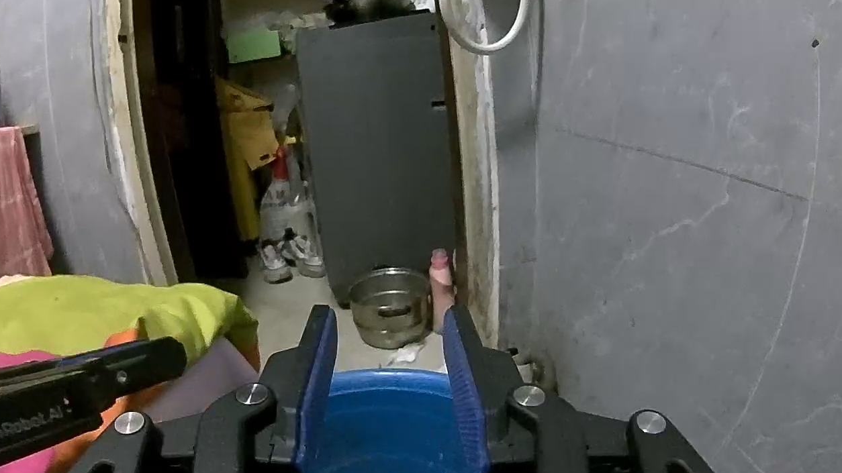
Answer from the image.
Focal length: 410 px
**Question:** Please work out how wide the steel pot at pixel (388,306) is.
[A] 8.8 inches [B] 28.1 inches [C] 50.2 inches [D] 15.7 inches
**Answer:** [A]

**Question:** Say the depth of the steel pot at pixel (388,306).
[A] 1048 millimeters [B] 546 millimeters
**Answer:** [A]

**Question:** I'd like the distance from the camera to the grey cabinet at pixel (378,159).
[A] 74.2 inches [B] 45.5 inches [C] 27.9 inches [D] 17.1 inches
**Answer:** [B]

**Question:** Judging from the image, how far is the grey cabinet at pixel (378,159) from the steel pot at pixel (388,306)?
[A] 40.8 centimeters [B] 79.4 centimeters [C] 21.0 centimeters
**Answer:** [A]

